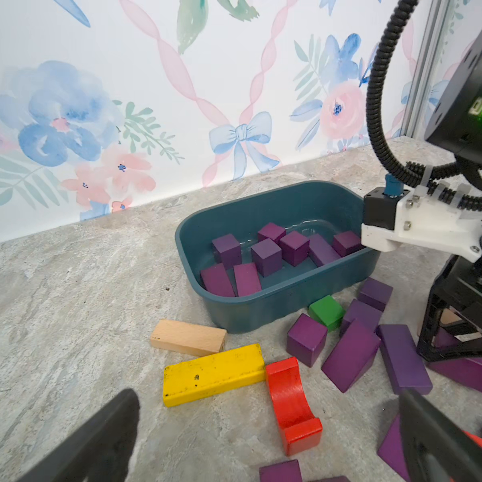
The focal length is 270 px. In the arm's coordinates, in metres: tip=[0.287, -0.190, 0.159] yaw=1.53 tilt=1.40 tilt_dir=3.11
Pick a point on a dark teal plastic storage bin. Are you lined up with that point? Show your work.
Dark teal plastic storage bin: pixel (265, 308)
Going straight down, the gripper lands: below the picture
Gap right in the picture: about -0.009 m
Gap up in the picture: about 0.131 m
Picture right, in the arm's axes = (cos(yaw), sin(yaw)) = (cos(1.53), sin(1.53)) = (0.041, 0.999)
Picture up, in the arm's axes = (-sin(yaw), cos(yaw)) = (-0.999, 0.041)
Move = gap right * picture right + gap up * picture up = -0.009 * (0.041, 0.999) + 0.131 * (-0.999, 0.041) = (-0.131, -0.004) m
New position = tip + move = (0.287, -0.190) + (-0.131, -0.004) = (0.156, -0.194) m
Distance to move = sqrt((-0.131)^2 + (-0.004)^2) = 0.131 m
Lined up (within 0.02 m)? 0.131 >= 0.02, so no
